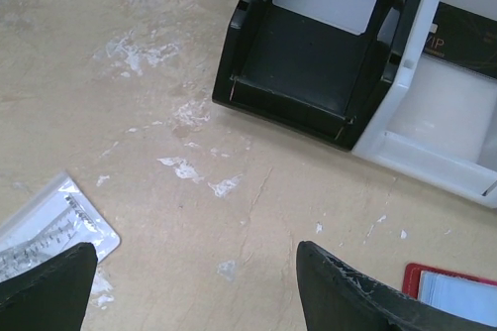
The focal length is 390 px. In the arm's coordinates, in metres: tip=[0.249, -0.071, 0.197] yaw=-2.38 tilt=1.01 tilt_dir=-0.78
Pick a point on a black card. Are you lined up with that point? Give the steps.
Black card: at (475, 43)
Where the gripper would land if lowered vertically: (213, 252)
Offset right in the image: about 0.234 m
Offset up in the image: about 0.180 m
Image right, in the arm's axes = (cos(yaw), sin(yaw)) = (cos(-2.38), sin(-2.38)) = (-0.724, -0.690)
Image up, in the arm's axes = (-sin(yaw), cos(yaw)) = (0.690, -0.724)
Move = offset right * image right + offset up * image up = 0.234 * (-0.724, -0.690) + 0.180 * (0.690, -0.724) = (-0.045, -0.292) m
Target = tip + move = (0.249, -0.071) + (-0.045, -0.292) = (0.204, -0.363) m
Length of the move = sqrt((-0.045)^2 + (-0.292)^2) = 0.295 m
Lined up (within 0.02 m)? 0.295 >= 0.02, so no
